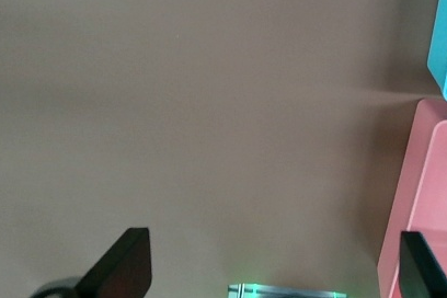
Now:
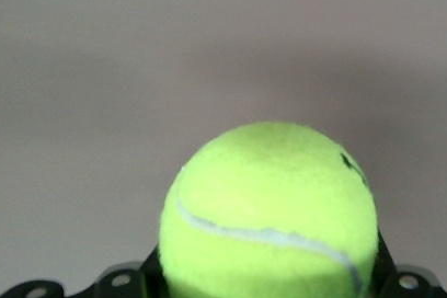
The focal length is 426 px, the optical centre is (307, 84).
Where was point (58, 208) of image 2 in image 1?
[150, 72]
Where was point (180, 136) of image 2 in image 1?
[220, 10]
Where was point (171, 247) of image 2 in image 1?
moved
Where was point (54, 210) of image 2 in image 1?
[147, 74]
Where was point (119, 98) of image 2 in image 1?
out of view
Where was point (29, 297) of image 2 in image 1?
on the gripper
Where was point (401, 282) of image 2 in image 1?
on the gripper
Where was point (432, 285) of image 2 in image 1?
on the gripper
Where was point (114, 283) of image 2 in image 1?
on the gripper
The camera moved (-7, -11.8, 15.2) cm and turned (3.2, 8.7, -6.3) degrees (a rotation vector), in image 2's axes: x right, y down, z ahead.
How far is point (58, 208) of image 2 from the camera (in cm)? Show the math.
Same point in image 1: (150, 72)
Lens distortion: small
Corrected for the turn = (150, 72) rotated by (-3.2, -8.7, 6.3) degrees = (73, 74)
Parallax in y = 74 - 208 = -134 px
Pixels from centre = 74 - 84 = -10 px
Depth = (focal length * move down - pixels from centre * move ahead) / parallax = (426 * (-11.8) - (-10) * 15.2) / (-134) = (-5026.8 - (-152)) / (-134) = -4874.8 / (-134) = 36.4 cm
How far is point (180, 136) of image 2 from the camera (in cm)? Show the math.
Same point in image 1: (220, 10)
Lens distortion: small
Corrected for the turn = (220, 10) rotated by (-3.2, -8.7, 6.3) degrees = (159, 19)
Parallax in y = 19 - 136 = -117 px
Pixels from centre = 19 - 84 = -65 px
Depth = (focal length * move down - pixels from centre * move ahead) / parallax = (426 * (-11.8) - (-65) * 15.2) / (-117) = (-5026.8 - (-988)) / (-117) = -4038.8 / (-117) = 34.5 cm
